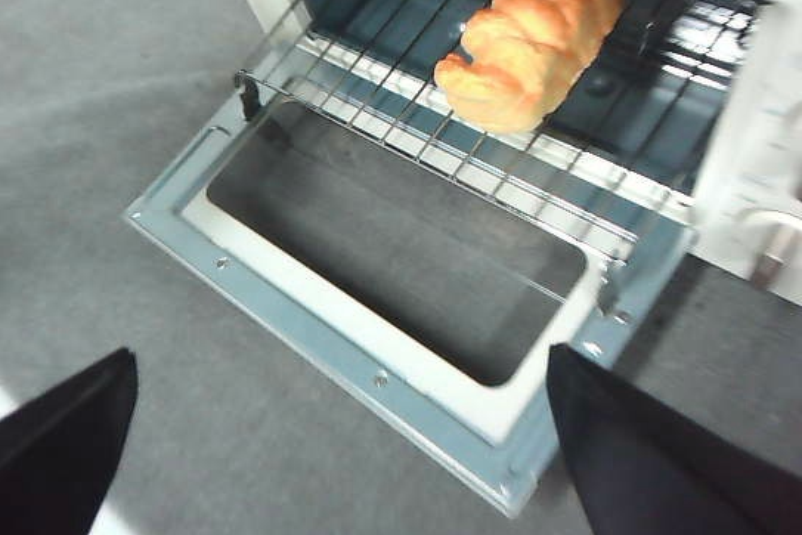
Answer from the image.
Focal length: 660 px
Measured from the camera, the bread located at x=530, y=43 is 30.1 centimeters away.
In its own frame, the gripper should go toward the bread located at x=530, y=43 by 8.5 centimeters right and 3.2 centimeters up.
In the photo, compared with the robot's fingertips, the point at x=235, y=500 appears lower.
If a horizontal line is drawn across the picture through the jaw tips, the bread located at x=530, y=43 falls above it.
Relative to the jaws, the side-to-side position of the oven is 4.8 centimeters right.
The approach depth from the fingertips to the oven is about 26.4 centimeters.
